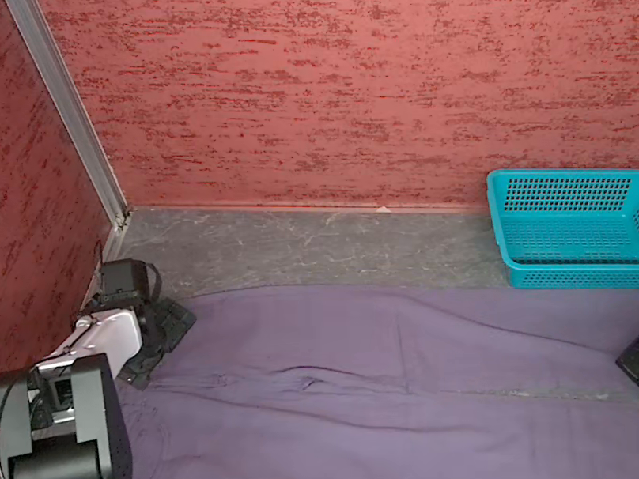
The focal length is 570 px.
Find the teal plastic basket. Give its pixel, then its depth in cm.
(570, 228), 120.8 cm
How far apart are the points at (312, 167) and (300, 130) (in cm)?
9.9
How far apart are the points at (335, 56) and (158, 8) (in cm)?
29.4
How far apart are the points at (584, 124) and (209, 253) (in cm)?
78.0
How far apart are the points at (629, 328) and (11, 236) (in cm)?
107.5
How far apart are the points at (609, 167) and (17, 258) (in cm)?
111.0
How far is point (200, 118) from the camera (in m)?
1.09
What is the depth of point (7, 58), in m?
0.90
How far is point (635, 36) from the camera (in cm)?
96.3
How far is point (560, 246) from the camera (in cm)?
117.7
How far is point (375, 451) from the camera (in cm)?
90.2
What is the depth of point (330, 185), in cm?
122.8
